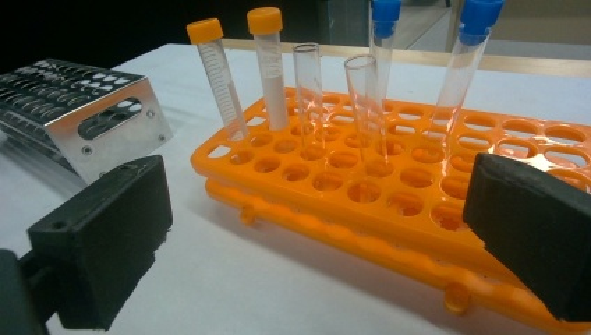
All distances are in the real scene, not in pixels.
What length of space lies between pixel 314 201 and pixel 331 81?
0.871 ft

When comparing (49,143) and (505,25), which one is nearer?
(49,143)

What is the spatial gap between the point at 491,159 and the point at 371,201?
8.8 cm

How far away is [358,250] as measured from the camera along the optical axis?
0.172 metres

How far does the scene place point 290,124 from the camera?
0.234 m

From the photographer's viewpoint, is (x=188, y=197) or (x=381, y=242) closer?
(x=381, y=242)

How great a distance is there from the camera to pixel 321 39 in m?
1.578

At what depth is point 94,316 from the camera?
0.060 metres

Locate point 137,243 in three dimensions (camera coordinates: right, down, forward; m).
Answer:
(-0.037, 0.018, 0.072)

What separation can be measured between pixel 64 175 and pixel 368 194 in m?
0.326

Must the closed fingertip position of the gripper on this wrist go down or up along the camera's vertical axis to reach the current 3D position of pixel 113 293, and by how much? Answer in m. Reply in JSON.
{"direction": "down", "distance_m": 0.020}

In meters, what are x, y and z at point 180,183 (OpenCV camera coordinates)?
(-0.106, 0.015, 0.280)

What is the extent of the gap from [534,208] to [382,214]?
88mm

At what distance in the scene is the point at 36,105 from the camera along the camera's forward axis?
282mm

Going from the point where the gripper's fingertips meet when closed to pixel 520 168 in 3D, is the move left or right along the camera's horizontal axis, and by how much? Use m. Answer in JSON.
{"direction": "right", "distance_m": 0.047}

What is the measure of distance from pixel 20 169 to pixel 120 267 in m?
0.392

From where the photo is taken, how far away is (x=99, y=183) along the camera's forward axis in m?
0.070

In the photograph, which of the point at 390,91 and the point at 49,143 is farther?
the point at 390,91

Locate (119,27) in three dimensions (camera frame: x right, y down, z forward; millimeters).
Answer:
(-442, -352, 755)

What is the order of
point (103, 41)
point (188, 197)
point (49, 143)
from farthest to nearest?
point (103, 41) > point (49, 143) > point (188, 197)

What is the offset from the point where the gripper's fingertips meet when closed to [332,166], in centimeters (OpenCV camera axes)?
(1.4, -0.7, 7.5)

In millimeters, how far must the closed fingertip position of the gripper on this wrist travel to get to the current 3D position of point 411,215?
66

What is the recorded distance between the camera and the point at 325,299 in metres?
0.174

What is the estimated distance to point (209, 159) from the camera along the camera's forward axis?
0.216m

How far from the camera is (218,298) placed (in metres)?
0.185

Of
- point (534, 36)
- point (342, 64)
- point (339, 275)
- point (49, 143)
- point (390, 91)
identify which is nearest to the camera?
point (339, 275)

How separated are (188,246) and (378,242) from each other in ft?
0.446
